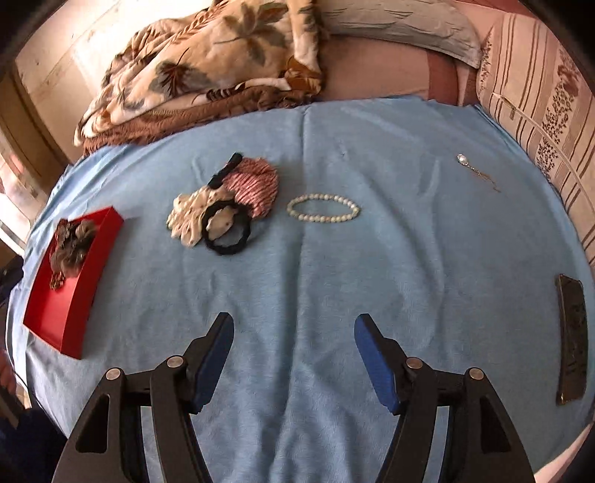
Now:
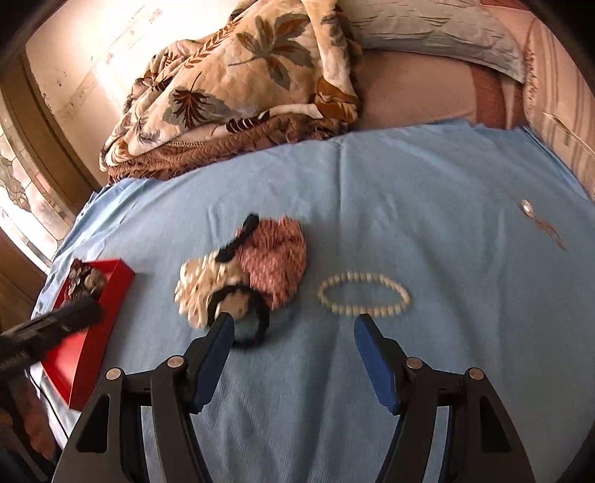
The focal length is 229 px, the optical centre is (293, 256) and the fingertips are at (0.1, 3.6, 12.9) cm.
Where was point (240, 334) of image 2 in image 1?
[226, 244]
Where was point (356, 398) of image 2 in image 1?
[323, 279]
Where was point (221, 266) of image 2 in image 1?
[211, 192]
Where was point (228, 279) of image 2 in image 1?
[217, 201]
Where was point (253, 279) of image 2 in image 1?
[239, 196]
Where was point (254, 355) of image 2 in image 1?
[239, 256]
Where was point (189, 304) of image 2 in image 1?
[183, 226]
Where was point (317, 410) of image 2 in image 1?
[293, 294]
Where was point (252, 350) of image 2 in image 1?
[236, 254]
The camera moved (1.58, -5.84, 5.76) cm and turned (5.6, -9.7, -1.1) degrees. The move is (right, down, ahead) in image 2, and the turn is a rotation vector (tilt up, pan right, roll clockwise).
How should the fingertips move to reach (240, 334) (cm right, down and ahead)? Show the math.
In image 1: (226, 244)
Lens distortion: too large to triangulate
Estimated depth ~ 18.8 cm
Right of the camera ~ -4.6 cm
Down from the camera ~ 6.9 cm
From the fingertips = (right, down, depth) - fingertips = (-4.6, 6.9, 18.8) - (0.1, 3.6, 12.9) = (-4.7, 3.3, 5.9) cm
Is that point where the fingertips would close? no
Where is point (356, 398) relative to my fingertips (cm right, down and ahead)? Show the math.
In image 1: (323, 279)
Lens distortion: too large to triangulate
Estimated depth ~ 13.1 cm
Right of the camera ~ 4.3 cm
Down from the camera ~ 9.8 cm
From the fingertips = (right, down, depth) - fingertips = (4.3, 9.8, 13.1) - (0.1, 3.6, 12.9) = (4.2, 6.2, 0.2) cm
Is that point where the fingertips would close? no
